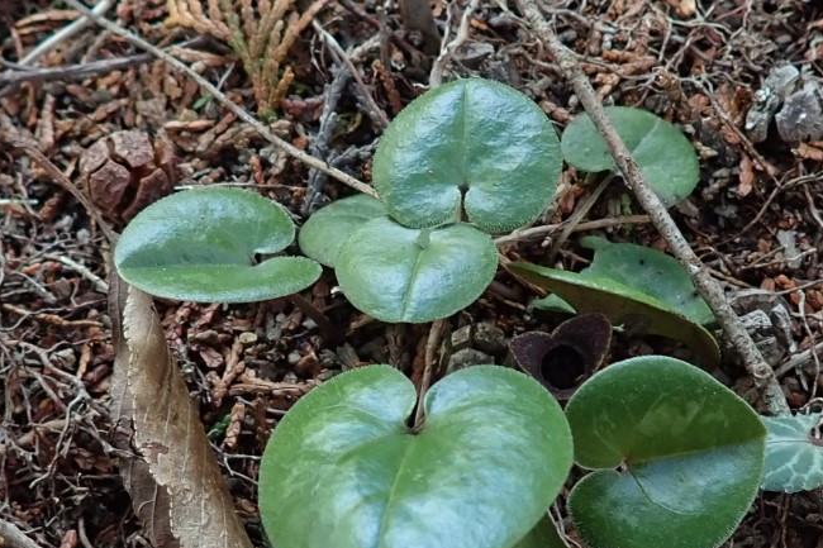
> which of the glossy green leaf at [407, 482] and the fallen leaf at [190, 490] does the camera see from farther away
fallen leaf
